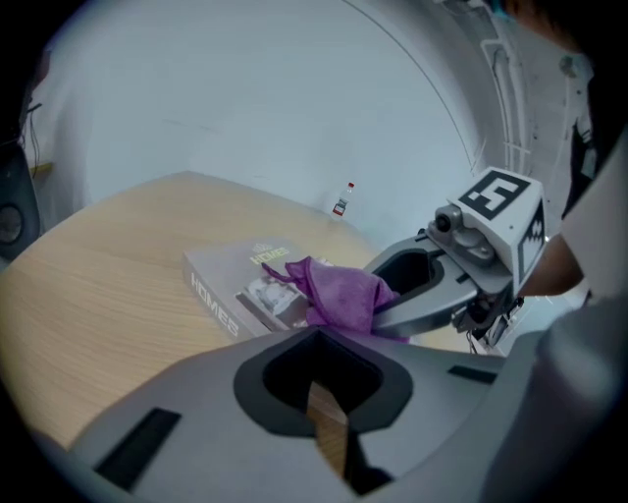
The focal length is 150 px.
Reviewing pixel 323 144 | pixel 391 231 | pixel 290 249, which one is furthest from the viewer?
pixel 391 231

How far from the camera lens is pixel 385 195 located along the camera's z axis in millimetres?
1036

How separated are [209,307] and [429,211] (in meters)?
1.84

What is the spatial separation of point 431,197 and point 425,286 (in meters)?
1.67

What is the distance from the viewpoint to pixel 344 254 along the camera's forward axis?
0.43m

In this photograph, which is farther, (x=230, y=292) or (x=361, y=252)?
(x=361, y=252)

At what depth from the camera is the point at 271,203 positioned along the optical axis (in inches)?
23.11

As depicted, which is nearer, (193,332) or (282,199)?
(193,332)

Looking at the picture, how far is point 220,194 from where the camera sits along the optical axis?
0.44 metres

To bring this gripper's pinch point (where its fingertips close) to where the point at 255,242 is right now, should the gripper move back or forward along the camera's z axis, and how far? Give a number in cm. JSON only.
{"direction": "forward", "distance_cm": 8.9}

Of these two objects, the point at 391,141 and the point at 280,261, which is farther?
the point at 391,141

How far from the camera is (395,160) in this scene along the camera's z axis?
903mm

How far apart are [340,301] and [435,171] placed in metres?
1.68

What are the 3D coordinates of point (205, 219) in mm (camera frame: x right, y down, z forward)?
(-226, -65, 266)

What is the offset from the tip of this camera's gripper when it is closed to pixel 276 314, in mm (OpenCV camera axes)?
(-40, 0, 7)

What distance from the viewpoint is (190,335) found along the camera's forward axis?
9.7cm

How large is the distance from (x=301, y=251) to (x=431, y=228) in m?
0.18

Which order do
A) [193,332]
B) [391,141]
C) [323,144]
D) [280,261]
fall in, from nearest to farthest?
[193,332] < [280,261] < [323,144] < [391,141]

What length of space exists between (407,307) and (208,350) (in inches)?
6.55

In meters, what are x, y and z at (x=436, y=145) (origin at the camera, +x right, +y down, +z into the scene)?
(1.078, -0.929, 0.924)

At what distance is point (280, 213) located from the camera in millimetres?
509

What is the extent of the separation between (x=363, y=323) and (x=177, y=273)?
0.20 meters

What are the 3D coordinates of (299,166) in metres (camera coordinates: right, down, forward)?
(-0.079, -0.467, 0.754)

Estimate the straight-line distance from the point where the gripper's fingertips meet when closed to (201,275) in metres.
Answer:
0.12

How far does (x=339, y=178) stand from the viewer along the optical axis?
0.86 m

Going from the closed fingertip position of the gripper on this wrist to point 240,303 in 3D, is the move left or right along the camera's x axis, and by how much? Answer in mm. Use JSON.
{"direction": "left", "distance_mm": 68}

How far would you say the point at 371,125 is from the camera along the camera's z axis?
724mm
